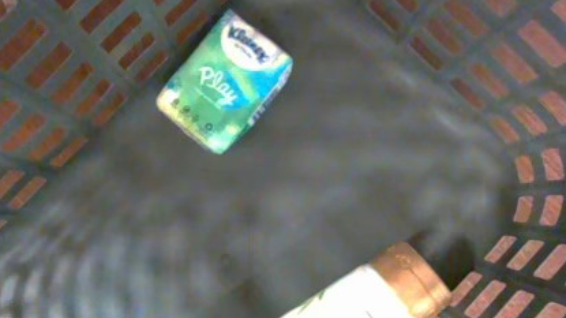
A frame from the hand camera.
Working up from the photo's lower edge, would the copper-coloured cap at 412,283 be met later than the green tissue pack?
No
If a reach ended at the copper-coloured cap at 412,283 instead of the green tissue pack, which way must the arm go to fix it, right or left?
Left
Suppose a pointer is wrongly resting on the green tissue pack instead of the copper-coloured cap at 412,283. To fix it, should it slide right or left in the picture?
Right
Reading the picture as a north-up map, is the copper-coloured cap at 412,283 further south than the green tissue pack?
Yes
